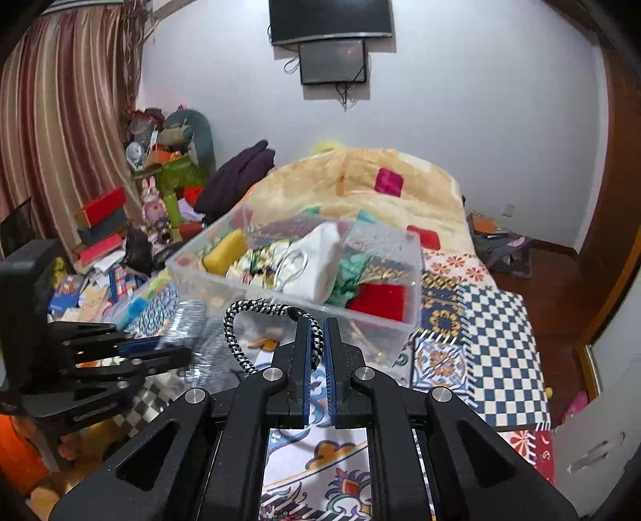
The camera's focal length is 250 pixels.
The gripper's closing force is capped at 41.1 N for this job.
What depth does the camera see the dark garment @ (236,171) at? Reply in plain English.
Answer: I'd say 88.1 centimeters.
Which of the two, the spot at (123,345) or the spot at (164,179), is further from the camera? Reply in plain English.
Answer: The spot at (164,179) is farther.
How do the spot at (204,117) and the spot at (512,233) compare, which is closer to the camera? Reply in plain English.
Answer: Going with the spot at (512,233).
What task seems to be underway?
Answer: The gripper seems to be picking up or moving a braided loop near a clear bin, perhaps to sort or tidy items.
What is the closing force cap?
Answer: 41.1 N
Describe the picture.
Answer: A black two-jawed gripper holds a braided loop in a cluttered bedroom, with a clear bin of assorted items on a patterned cover and a screen on the wall.
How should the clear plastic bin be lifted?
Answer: Keep it level and support it from both sides so the items inside don't spill.
